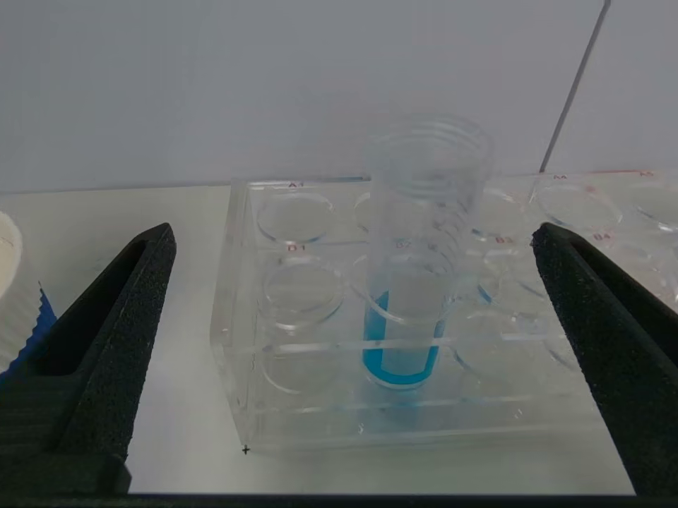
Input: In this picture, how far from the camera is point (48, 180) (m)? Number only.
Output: 0.304
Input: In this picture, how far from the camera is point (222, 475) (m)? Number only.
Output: 0.184
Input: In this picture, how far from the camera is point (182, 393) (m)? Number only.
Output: 0.210
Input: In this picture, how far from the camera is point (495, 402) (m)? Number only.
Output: 0.208
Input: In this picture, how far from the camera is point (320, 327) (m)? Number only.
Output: 0.191
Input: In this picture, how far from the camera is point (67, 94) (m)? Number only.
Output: 0.262
